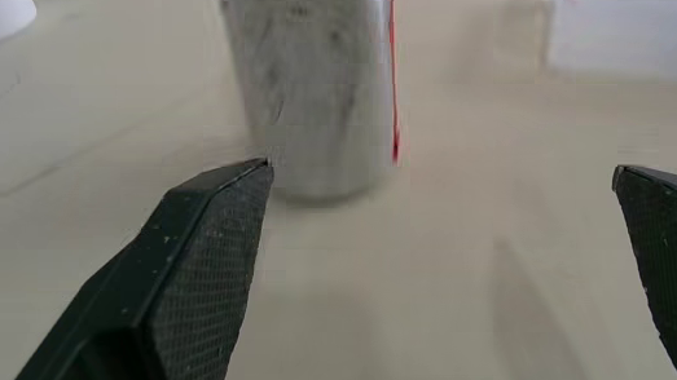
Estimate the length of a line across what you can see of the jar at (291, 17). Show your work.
Real span ~ 5.1 cm
Edges: (225, 19), (394, 14)
Span in the image = sqrt((394 - 225)**2 + (19 - 14)**2) = 169 px
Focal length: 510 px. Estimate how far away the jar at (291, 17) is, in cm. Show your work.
Depth = focal length * real span / span in the image = 510 * 5.1 / 169 = 15.4 cm
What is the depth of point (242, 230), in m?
0.085
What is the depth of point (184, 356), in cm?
6.4
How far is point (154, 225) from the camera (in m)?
0.070
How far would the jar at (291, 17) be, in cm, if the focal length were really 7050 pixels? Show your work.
Depth = focal length * real span / span in the image = 7050 * 5.1 / 169 = 212.8 cm
